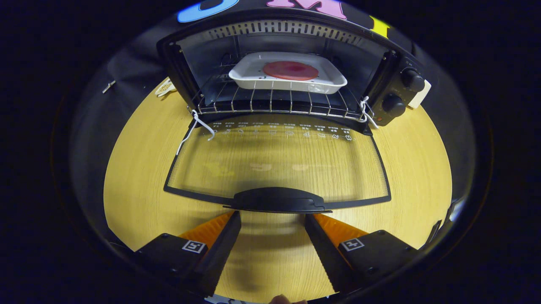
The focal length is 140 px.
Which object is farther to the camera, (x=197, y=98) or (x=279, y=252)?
(x=197, y=98)

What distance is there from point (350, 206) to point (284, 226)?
0.09m

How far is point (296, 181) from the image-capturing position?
0.550 ft

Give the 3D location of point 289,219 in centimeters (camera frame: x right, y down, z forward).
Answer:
(1.8, 8.3, 14.6)

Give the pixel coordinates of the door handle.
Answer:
(274, 199)

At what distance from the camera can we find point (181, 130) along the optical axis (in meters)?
0.21

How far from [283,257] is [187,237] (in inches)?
4.49

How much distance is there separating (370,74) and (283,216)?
0.793ft

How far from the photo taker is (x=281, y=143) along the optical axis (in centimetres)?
19.1

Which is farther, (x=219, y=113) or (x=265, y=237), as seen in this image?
(x=219, y=113)

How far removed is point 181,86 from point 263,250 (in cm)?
27.2

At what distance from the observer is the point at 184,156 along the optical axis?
187 mm

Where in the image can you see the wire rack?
(274,103)

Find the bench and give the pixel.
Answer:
(140, 168)

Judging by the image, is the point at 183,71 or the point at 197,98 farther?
the point at 197,98

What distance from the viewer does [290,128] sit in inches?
7.91

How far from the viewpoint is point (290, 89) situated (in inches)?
6.13

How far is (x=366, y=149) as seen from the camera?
0.19m

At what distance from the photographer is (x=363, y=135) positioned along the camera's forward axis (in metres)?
0.20

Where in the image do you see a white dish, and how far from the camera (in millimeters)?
(253, 73), 172 millimeters

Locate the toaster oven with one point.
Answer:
[381,84]

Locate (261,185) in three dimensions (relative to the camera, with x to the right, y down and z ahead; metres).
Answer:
(-0.016, 0.039, 0.166)
